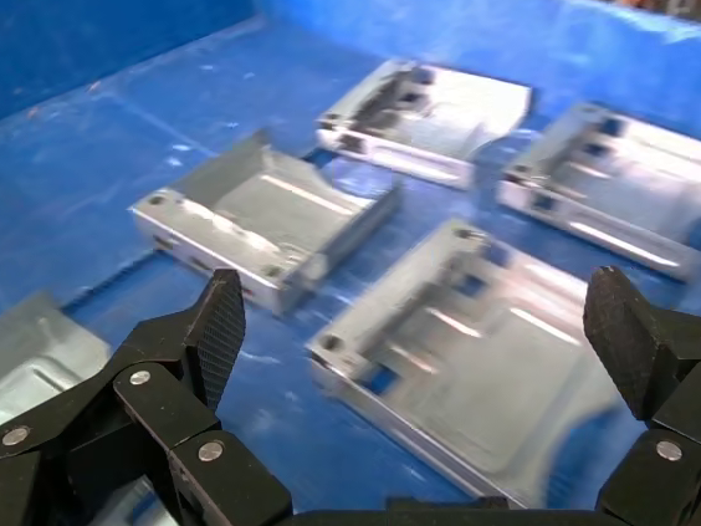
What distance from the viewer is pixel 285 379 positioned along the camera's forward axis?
24.9 cm

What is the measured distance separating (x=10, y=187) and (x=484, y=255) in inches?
12.06

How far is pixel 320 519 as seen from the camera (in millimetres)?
70

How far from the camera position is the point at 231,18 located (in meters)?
0.535

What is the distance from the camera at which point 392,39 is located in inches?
18.58

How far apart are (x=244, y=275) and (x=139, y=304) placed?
0.211 feet

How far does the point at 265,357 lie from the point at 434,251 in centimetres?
9.6

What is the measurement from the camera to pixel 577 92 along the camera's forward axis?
0.381 meters

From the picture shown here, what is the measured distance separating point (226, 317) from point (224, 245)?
13.7 cm

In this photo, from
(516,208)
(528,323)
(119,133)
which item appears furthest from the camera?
(119,133)

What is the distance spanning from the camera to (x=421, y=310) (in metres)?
0.263

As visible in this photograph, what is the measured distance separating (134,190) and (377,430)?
0.748 feet

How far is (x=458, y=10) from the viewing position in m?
0.418

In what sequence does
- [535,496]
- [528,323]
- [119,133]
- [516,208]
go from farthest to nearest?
[119,133], [516,208], [528,323], [535,496]

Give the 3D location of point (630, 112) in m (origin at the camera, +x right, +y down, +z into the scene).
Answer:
(0.193, -0.104, 0.359)

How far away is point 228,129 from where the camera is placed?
0.402 meters

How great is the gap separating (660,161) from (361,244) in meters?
0.206

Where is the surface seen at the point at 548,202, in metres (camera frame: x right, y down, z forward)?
(0.114, -0.035, 0.303)

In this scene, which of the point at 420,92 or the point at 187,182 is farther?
the point at 420,92

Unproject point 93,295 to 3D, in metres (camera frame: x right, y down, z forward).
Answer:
(-0.136, 0.017, 0.295)

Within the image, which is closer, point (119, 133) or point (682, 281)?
point (682, 281)

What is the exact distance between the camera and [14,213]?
1.128 ft

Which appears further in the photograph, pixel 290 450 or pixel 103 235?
pixel 103 235
